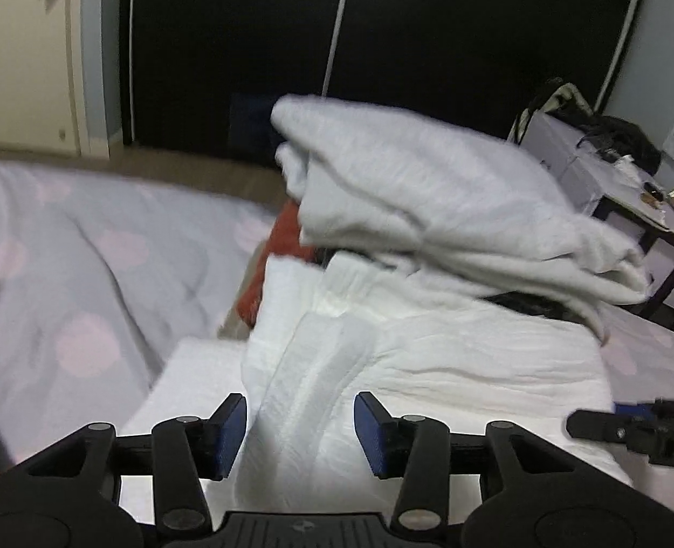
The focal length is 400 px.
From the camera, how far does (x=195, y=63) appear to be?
1170mm

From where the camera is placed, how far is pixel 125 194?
0.485 meters

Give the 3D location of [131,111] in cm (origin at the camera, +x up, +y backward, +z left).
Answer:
(63.6, -130.3, 76.4)

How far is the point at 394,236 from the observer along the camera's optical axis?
0.224m

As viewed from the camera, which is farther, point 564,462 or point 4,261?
point 4,261

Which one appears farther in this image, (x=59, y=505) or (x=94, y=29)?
(x=94, y=29)

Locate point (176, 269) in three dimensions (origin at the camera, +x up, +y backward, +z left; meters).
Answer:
(0.006, -0.400, 0.168)

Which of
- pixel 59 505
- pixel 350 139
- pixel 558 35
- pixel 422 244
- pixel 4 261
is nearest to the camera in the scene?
pixel 59 505

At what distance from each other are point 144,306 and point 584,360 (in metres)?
0.367

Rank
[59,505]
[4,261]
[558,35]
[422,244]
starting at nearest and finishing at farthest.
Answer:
1. [59,505]
2. [422,244]
3. [4,261]
4. [558,35]

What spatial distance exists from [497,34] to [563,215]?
3.480 feet

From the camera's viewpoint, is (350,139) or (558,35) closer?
(350,139)

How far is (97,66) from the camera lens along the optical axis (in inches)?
43.34

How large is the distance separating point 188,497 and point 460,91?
1311 millimetres

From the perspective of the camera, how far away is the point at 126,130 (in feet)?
4.582

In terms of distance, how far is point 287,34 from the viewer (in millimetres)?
1088

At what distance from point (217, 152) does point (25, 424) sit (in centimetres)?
132.1

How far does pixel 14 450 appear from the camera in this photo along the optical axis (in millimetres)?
218

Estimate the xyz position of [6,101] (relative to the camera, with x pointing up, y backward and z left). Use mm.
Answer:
(759, -1121, 1324)

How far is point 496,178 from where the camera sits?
0.279 meters

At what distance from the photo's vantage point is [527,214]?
24.5cm

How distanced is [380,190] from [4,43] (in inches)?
67.07

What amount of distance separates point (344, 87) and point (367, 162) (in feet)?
3.529
